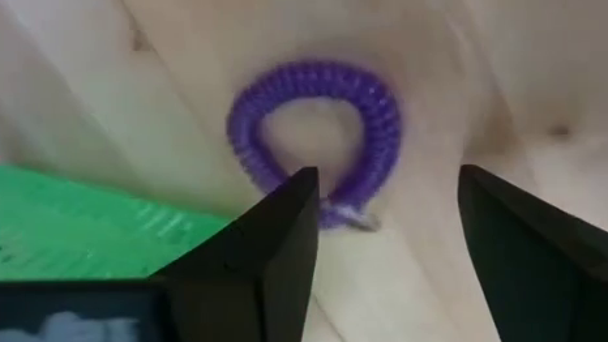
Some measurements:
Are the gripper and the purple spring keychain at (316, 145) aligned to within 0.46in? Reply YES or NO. NO
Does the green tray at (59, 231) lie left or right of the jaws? left
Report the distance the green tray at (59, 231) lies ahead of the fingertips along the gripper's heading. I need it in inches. 1.0
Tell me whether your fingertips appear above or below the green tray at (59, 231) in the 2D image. above
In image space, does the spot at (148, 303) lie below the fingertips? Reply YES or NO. YES
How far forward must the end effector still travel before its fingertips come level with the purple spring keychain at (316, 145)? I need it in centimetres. 2.0
